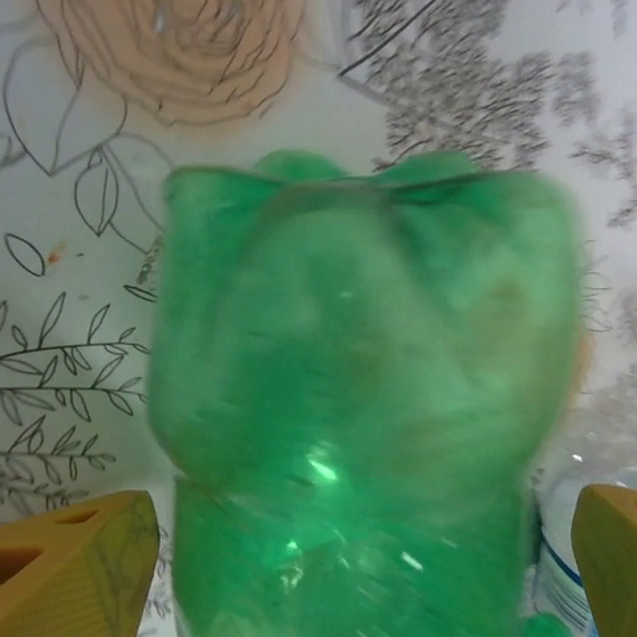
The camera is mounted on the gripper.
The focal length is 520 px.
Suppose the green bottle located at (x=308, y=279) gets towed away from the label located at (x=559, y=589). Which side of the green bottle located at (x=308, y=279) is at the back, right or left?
Right
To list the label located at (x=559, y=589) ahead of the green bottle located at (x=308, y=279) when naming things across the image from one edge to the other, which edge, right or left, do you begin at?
Right
